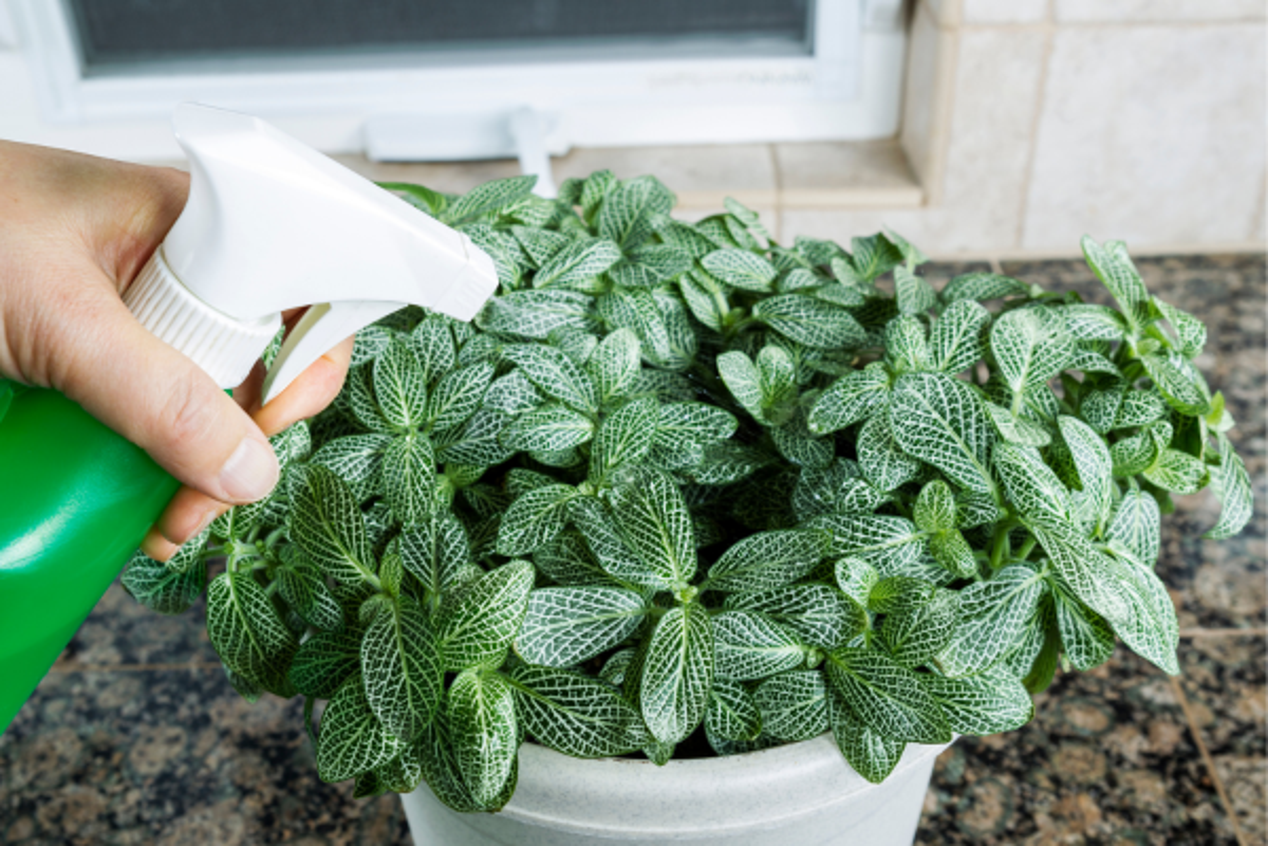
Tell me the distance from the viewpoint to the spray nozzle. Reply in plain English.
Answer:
From the lens, the spray nozzle is about 39.9cm away.
